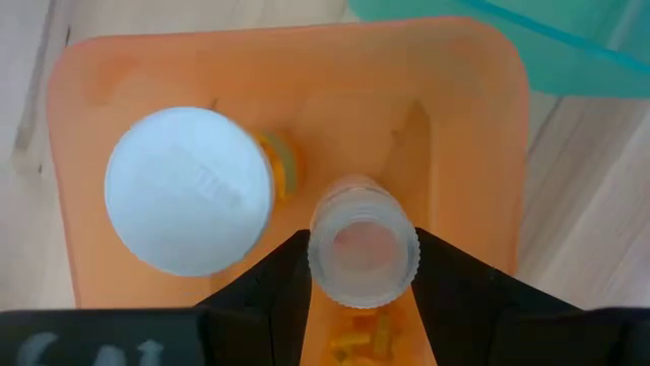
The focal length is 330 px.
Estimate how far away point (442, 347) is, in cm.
8.0
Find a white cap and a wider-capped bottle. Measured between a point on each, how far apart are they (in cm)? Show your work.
White cap: at (324, 266), depth ≈ 9.1 cm
Wider-capped bottle: at (190, 190), depth ≈ 8.5 cm
Difference in the image plane ≈ 4.1 cm
Depth difference = 9.1 − 8.5 = 0.6 cm
Straight-line distance = √(difference in the image plane² + depth difference²) = √(4.1² + 0.6²) = 4.1 cm
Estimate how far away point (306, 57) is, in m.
0.145
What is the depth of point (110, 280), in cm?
17.8
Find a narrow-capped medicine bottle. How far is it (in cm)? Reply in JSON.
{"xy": [362, 252], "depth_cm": 9.0}
